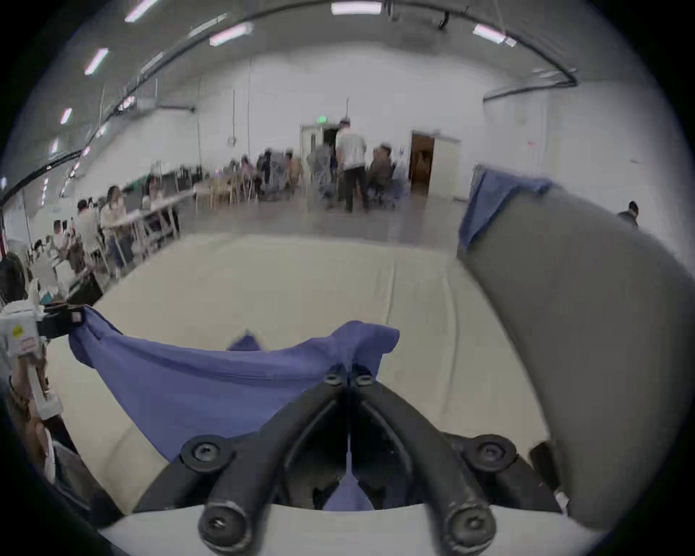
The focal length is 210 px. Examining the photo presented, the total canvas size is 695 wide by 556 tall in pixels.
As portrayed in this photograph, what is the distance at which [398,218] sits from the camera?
11.778ft

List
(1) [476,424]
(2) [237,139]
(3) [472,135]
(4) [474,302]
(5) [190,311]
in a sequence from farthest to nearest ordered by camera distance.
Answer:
(2) [237,139] > (3) [472,135] > (4) [474,302] > (5) [190,311] > (1) [476,424]

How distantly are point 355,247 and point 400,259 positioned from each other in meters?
0.26

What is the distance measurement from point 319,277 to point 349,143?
3.06m

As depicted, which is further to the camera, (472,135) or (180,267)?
(472,135)

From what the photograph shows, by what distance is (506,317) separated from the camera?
0.59 meters

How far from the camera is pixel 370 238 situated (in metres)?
2.70

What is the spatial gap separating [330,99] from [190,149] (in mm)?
6021

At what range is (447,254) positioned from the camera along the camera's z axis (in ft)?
3.60

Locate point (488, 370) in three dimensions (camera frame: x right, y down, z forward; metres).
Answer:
(0.405, 0.265, 0.464)

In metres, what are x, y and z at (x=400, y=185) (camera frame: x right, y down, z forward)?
(1.474, -2.581, 5.230)

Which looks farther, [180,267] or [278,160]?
[278,160]

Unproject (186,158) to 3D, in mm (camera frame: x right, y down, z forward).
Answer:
(-6802, -5062, 5942)

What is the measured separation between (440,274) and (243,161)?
254.39 inches

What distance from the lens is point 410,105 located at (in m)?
4.66

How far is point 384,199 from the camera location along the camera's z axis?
14.353 feet

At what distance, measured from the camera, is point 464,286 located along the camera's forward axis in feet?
2.68

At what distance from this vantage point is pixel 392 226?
318.9 centimetres

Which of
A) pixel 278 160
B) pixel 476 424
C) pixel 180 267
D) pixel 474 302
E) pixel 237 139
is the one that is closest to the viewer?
pixel 476 424

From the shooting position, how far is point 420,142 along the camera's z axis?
5.33m

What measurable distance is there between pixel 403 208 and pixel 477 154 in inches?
159.11

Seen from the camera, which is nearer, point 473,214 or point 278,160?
point 473,214

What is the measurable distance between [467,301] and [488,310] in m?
0.09
